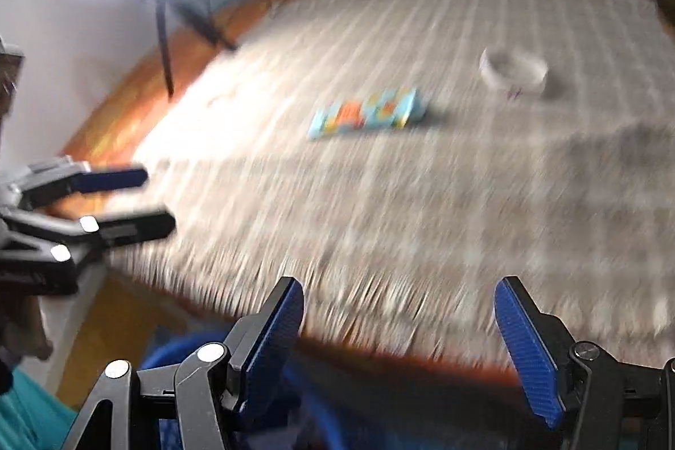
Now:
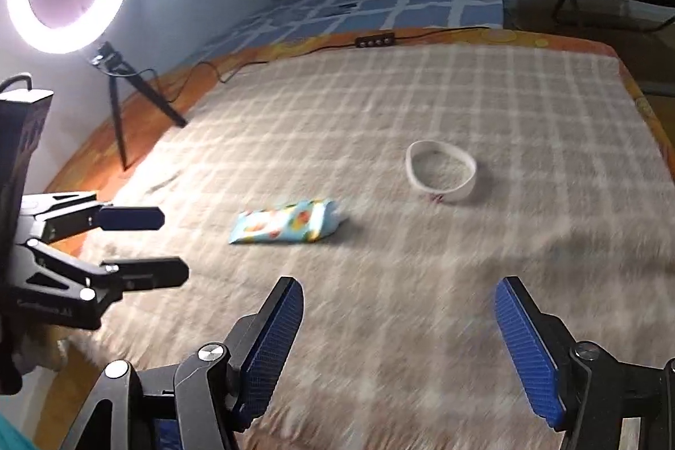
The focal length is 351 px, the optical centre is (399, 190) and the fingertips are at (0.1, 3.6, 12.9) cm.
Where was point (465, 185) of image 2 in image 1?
[539, 83]
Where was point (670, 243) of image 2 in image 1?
out of view
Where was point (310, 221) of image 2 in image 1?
[397, 109]
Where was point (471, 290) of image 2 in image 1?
[560, 163]
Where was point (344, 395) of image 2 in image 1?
[448, 263]
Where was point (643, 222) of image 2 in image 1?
out of view
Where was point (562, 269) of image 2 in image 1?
[634, 151]
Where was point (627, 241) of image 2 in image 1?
out of view
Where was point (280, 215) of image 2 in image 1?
[363, 105]
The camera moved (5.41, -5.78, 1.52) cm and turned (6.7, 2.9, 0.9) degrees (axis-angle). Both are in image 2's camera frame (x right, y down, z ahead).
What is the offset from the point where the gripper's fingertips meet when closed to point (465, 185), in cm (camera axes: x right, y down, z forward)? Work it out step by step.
Same point in image 1: (539, 83)
Lens distortion: too large to triangulate
Estimated depth ≈ 27.5 cm
Right of the camera = (x - centre x) × depth / focal length = (465 - 399) × 27.5 / 351 = 5.2 cm
Down from the camera = (y - centre y) × depth / focal length = (185 - 190) × 27.5 / 351 = -0.4 cm
Offset = (right, down, depth) - fingertips = (5.2, -0.4, 27.5) - (0.1, 3.6, 12.9) = (5.1, -4.0, 14.6) cm
Would closing now pinch that exact spot? no
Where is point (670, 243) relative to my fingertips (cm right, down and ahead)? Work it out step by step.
Same point in image 1: out of view, so can't triangulate
Estimated depth ≈ 19.5 cm
Right of the camera ≈ 19.5 cm
Down from the camera ≈ 3.8 cm
Offset = (right, down, depth) - fingertips = (19.5, 3.8, 19.5) - (0.1, 3.6, 12.9) = (19.4, 0.2, 6.6) cm
Would closing now pinch that exact spot? no
